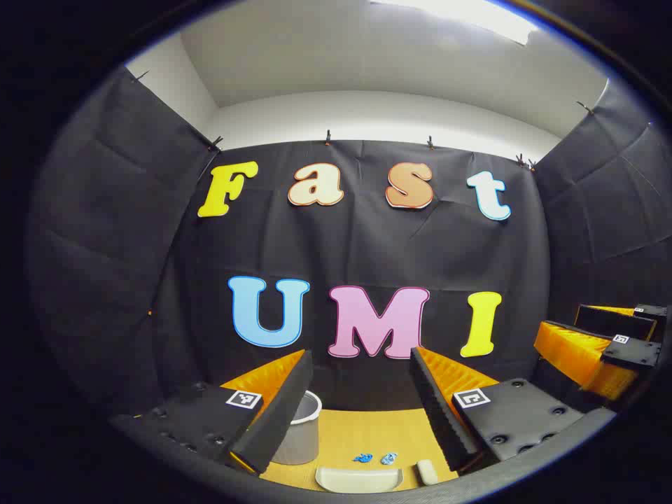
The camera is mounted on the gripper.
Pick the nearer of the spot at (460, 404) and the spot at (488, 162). spot at (460, 404)
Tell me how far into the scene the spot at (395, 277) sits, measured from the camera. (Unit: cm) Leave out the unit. 81.1
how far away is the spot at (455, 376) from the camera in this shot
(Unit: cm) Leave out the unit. 9.6
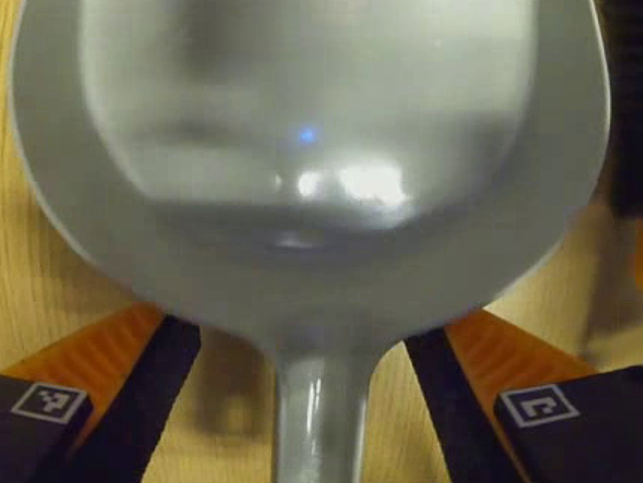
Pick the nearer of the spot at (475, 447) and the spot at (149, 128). spot at (475, 447)
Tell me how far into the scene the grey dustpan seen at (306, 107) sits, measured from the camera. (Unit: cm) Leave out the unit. 14.3
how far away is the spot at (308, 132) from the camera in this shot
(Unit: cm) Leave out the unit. 14.5
